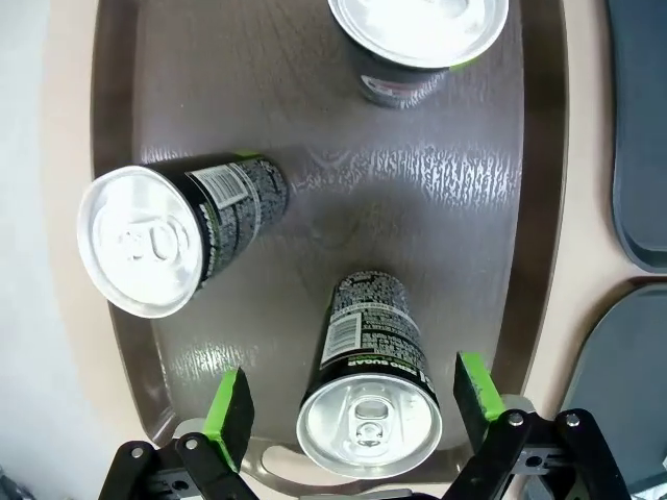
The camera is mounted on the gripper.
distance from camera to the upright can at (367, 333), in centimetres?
14.4 centimetres.
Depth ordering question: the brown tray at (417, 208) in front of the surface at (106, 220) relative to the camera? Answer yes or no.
No.
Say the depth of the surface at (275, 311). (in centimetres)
24.6 centimetres.
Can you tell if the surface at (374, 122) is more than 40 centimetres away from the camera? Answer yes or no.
No.
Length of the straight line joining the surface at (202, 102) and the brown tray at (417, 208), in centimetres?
14.6 centimetres.
